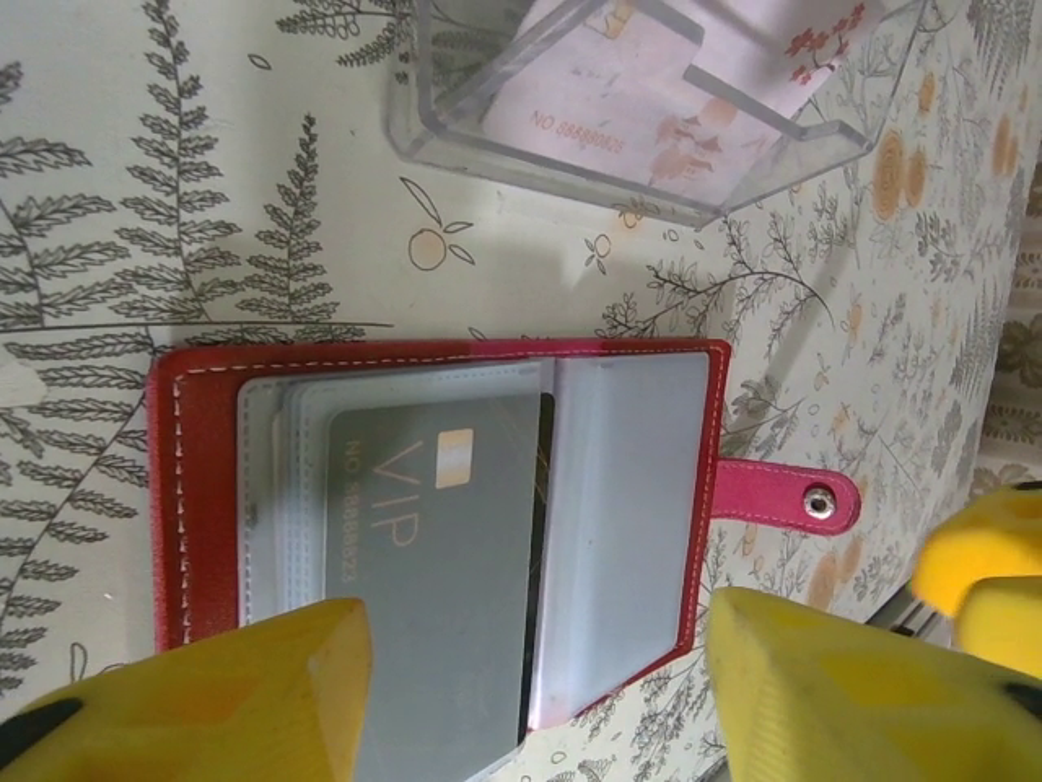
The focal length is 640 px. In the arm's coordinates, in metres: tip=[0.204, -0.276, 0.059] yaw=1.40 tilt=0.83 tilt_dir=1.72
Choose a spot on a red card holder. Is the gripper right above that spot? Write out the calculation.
Red card holder: pixel (197, 382)
Where the gripper would land: (409, 555)
Error right in the picture ≈ -0.031 m
Error up in the picture ≈ 0.036 m
Picture right, in the arm's axes = (cos(yaw), sin(yaw)) = (cos(1.40), sin(1.40)) = (0.170, 0.985)
Picture up, in the arm's axes = (-sin(yaw), cos(yaw)) = (-0.985, 0.170)
Move = error right × picture right + error up × picture up = -0.031 × (0.170, 0.985) + 0.036 × (-0.985, 0.170) = (-0.041, -0.024) m
New position = tip + move = (0.204, -0.276) + (-0.041, -0.024) = (0.163, -0.300) m
Length of the move = √((-0.041)² + (-0.024)²) = 0.048 m
Lined up (within 0.02 m)? 0.048 ≥ 0.02, so no
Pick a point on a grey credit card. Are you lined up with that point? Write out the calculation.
Grey credit card: pixel (429, 481)
Where the gripper would land: (409, 555)
Error right in the picture ≈ 0.005 m
Error up in the picture ≈ 0.013 m
Picture right, in the arm's axes = (cos(yaw), sin(yaw)) = (cos(1.40), sin(1.40)) = (0.170, 0.985)
Picture up, in the arm's axes = (-sin(yaw), cos(yaw)) = (-0.985, 0.170)
Move = error right × picture right + error up × picture up = 0.005 × (0.170, 0.985) + 0.013 × (-0.985, 0.170) = (-0.012, 0.007) m
New position = tip + move = (0.204, -0.276) + (-0.012, 0.007) = (0.192, -0.269) m
Length of the move = √((-0.012)² + 0.007²) = 0.014 m
Lined up (within 0.02 m)? 0.014 < 0.02, so yes
